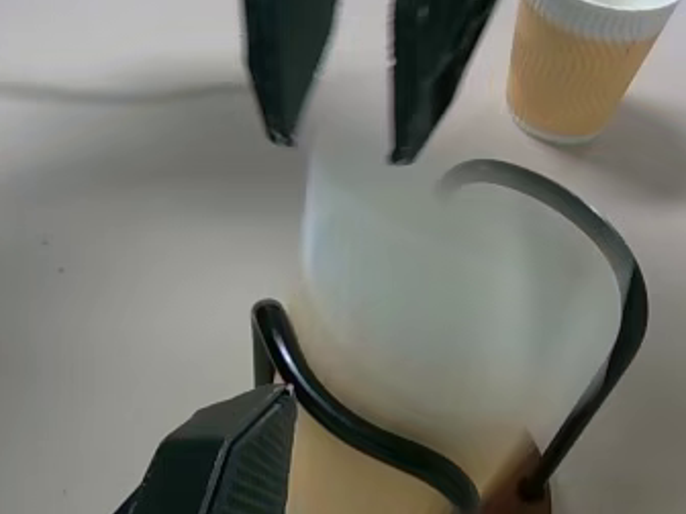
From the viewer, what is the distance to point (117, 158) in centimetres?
35.8

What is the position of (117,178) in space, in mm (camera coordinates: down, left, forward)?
(-33, 94, 351)

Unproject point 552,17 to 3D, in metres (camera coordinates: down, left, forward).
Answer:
(-0.101, -0.088, 0.338)

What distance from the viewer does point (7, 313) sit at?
1.011 feet

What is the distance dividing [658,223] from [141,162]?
23.0 centimetres

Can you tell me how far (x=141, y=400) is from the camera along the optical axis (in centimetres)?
29.0

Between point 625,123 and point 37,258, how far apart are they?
0.275 m

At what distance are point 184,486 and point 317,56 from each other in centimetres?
11.8

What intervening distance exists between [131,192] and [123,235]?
0.074 ft

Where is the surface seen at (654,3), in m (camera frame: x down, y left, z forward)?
(-0.112, -0.137, 0.348)

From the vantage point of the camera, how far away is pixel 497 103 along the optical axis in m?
0.395

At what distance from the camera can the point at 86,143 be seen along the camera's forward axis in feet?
1.186

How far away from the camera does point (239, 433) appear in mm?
81

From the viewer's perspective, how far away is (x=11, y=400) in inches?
11.31

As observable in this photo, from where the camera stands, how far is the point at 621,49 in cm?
34.0

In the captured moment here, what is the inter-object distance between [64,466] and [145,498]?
0.723 ft

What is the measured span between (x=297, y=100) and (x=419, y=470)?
78mm

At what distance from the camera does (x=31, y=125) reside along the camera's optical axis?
1.199ft
